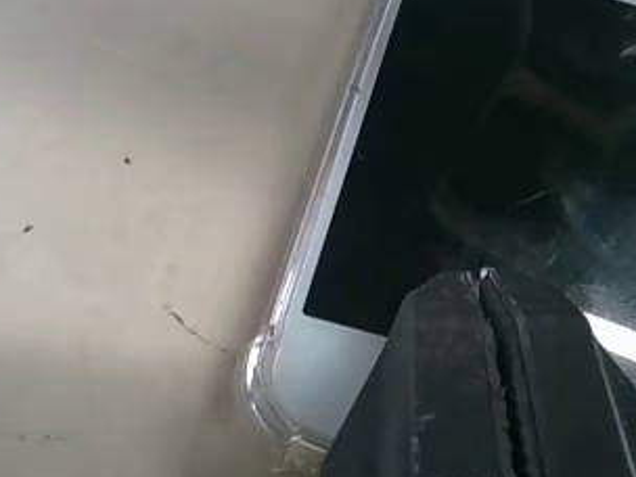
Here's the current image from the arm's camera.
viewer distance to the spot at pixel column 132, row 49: 13 cm
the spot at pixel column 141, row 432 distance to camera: 10 cm
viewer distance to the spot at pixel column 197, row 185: 12 cm
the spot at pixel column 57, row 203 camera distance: 12 cm
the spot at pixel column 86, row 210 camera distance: 12 cm
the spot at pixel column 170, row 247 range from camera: 11 cm
